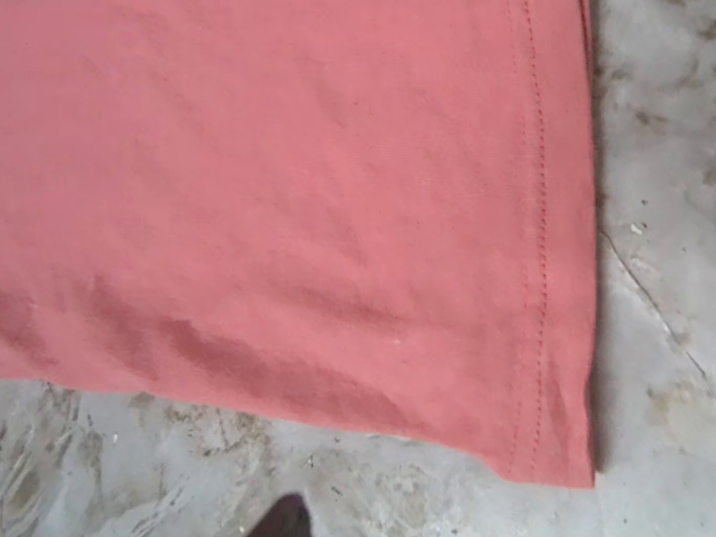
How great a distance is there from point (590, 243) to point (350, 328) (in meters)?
0.084

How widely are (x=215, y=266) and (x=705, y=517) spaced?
17.6 cm

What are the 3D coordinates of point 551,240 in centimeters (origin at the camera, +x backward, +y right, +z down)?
(-16.5, 5.0, -0.6)

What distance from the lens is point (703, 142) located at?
0.449 ft

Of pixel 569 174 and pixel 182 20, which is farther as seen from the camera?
pixel 182 20

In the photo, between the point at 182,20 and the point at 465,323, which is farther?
the point at 182,20

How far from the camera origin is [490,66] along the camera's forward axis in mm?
173

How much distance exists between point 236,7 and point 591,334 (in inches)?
6.56

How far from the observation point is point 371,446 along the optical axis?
0.214 meters

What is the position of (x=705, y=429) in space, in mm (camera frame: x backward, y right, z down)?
(-144, 80, 35)

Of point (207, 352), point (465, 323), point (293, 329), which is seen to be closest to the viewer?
point (465, 323)

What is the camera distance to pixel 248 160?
0.243m

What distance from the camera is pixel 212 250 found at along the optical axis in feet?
0.839

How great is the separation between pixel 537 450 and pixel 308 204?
0.103 m

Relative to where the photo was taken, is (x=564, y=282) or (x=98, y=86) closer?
(x=564, y=282)

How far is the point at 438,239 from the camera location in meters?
0.190

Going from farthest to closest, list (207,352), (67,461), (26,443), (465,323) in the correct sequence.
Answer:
1. (26,443)
2. (67,461)
3. (207,352)
4. (465,323)

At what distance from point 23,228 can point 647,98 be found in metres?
0.291

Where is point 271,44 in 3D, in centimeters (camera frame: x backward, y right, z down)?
(-23.2, -2.8, -7.3)

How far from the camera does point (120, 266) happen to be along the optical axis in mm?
292

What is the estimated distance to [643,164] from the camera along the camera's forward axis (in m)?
0.148

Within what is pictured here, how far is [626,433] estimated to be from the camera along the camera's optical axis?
0.157m

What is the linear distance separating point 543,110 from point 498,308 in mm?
51
